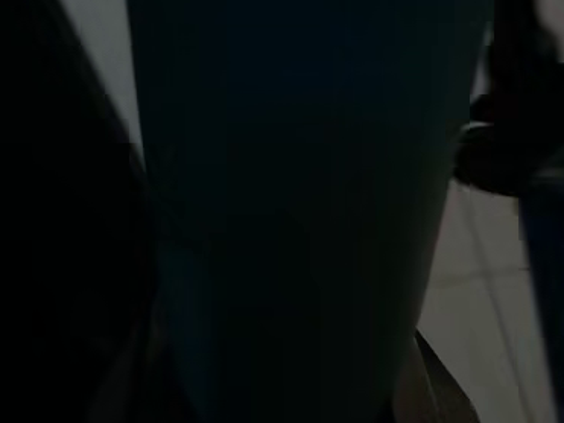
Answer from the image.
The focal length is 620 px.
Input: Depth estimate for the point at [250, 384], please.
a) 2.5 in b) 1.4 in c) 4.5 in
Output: a
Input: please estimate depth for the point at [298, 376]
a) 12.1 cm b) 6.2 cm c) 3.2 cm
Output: b
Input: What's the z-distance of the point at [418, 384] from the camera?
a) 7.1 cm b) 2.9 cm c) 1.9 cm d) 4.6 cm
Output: a
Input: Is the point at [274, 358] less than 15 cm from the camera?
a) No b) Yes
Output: b
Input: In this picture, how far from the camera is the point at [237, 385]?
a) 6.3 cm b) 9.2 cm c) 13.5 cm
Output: a
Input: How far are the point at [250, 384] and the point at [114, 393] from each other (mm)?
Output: 16 mm
